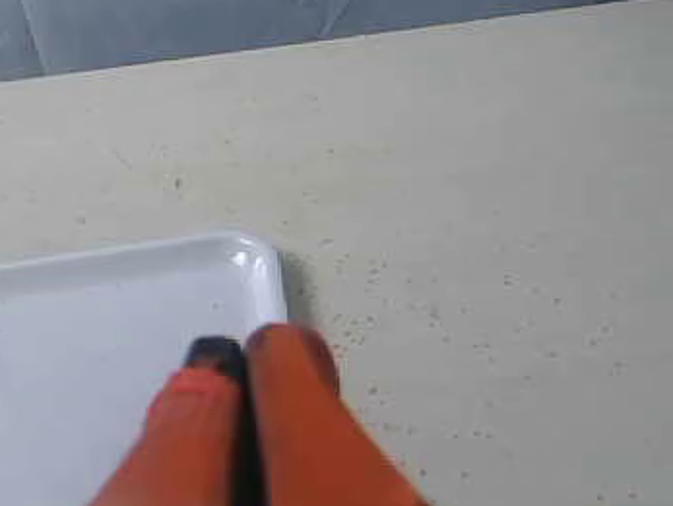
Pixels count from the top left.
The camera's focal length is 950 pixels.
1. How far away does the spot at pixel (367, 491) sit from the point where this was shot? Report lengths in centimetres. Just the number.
8.3
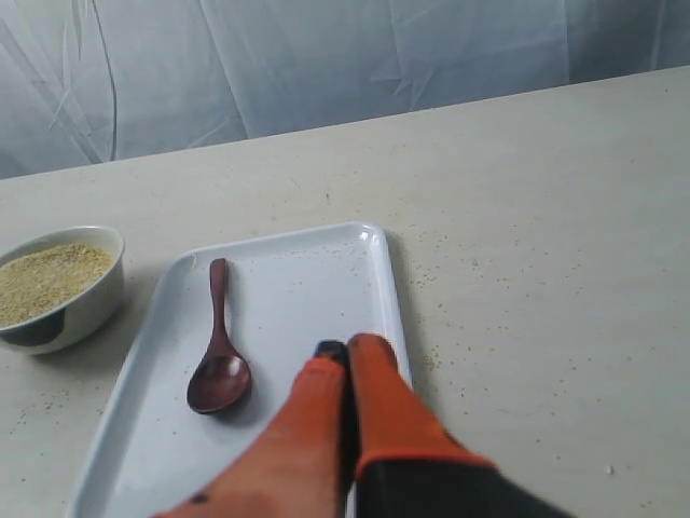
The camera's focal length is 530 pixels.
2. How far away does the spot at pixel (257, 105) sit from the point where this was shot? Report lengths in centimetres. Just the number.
78.6
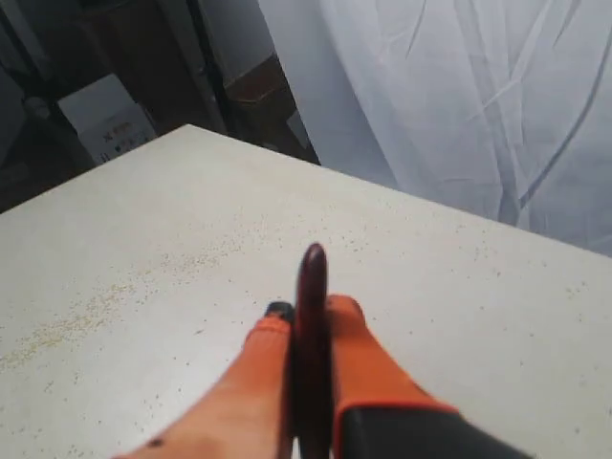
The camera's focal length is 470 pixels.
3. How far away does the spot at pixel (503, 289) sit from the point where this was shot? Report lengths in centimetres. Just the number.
32.7
